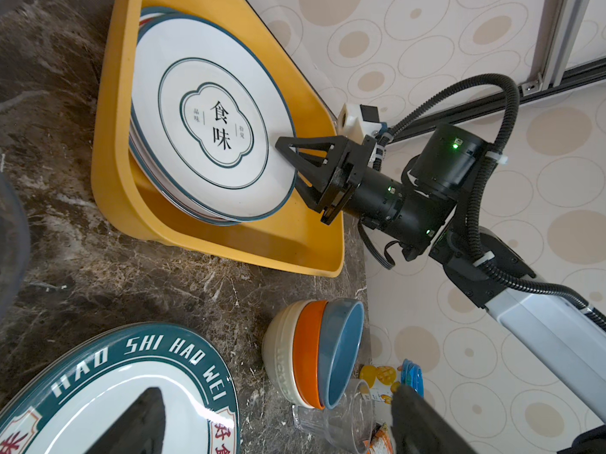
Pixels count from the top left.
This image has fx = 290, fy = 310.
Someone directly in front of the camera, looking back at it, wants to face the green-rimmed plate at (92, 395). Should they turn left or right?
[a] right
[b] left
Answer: [a]
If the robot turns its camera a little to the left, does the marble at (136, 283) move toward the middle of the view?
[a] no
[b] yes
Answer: [b]
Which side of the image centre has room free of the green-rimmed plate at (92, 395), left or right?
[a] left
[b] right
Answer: [b]
